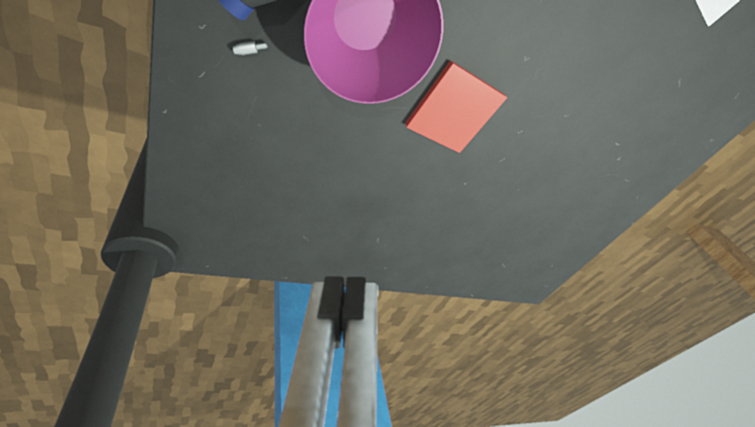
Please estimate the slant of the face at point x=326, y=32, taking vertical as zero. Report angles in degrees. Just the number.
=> 35
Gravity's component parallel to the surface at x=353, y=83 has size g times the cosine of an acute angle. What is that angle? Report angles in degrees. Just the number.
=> 28
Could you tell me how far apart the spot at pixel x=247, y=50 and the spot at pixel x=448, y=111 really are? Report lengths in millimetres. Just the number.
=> 232
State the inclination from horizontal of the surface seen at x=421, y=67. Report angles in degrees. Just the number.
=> 71
